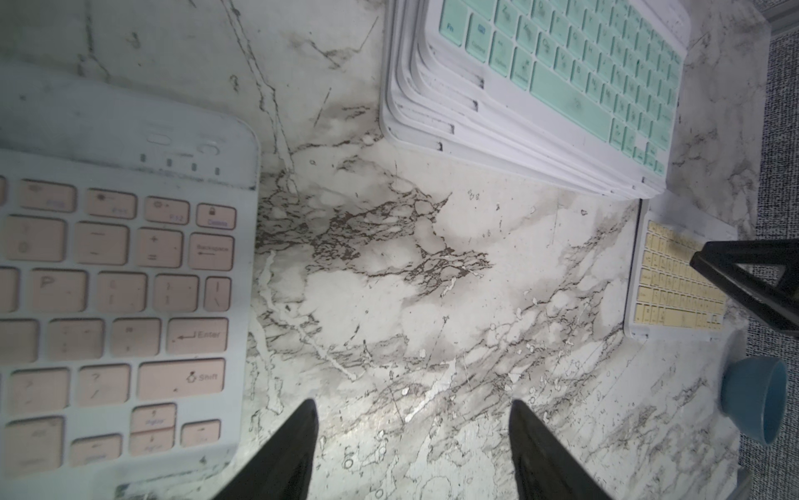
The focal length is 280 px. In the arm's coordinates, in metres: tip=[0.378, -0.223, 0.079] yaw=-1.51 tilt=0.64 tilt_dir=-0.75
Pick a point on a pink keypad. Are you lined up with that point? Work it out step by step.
Pink keypad: at (116, 294)
Where the gripper would land if lowered straight down: (348, 346)
Offset right in the image ~ -0.092 m
Offset up in the image ~ 0.036 m
Image right, in the arm's axes = (cos(yaw), sin(yaw)) = (cos(-1.51), sin(-1.51)) = (0.061, -0.998)
Image up, in the arm's axes = (-sin(yaw), cos(yaw)) = (0.998, 0.061)
Move = offset right * image right + offset up * image up = -0.092 * (0.061, -0.998) + 0.036 * (0.998, 0.061) = (0.030, 0.094) m
Target = tip + move = (0.378, -0.223) + (0.030, 0.094) = (0.408, -0.129) m
Distance to move = sqrt(0.030**2 + 0.094**2) = 0.099 m
Lined up (within 0.02 m)? 0.099 >= 0.02, so no
